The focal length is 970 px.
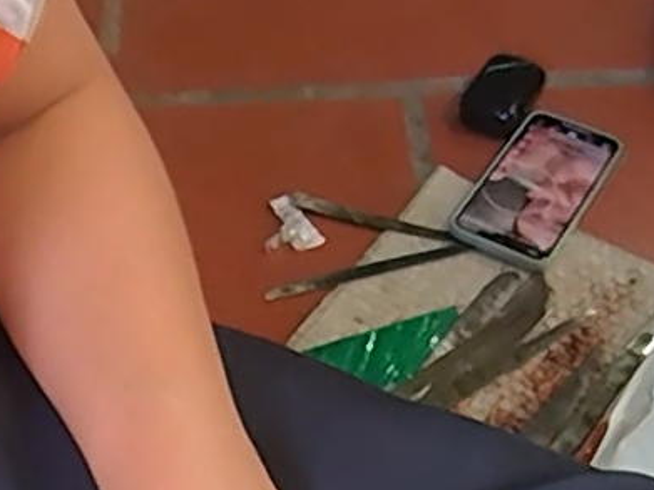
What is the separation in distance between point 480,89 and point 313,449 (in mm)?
533

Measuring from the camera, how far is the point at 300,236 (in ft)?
2.329

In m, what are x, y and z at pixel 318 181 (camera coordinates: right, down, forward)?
(-0.006, -0.048, 0.740)

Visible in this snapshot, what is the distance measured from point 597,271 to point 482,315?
0.090 m

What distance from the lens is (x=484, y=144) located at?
770 millimetres

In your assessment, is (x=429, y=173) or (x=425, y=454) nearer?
(x=425, y=454)

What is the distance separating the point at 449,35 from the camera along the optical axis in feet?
2.965

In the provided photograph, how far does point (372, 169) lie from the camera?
0.756 m

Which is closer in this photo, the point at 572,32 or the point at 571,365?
the point at 571,365

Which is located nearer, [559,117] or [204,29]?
[559,117]

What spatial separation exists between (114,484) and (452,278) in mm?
422

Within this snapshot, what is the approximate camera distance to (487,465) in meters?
0.312

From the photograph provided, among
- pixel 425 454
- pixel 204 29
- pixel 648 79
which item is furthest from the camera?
pixel 204 29

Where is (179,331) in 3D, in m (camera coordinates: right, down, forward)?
(-0.048, 0.029, 0.318)

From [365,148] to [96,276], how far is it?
18.60 inches

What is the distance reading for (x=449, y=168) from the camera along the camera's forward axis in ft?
2.470

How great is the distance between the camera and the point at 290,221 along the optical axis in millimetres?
720

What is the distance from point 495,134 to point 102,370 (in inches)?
20.75

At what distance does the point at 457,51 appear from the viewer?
0.896 m

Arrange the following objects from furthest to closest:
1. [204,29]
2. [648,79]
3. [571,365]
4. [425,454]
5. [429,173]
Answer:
[204,29]
[648,79]
[429,173]
[571,365]
[425,454]

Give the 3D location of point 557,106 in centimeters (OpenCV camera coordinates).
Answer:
(18.8, -11.2, 79.7)

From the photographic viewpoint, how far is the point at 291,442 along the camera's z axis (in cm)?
32.1

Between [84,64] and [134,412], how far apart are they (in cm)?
13.9
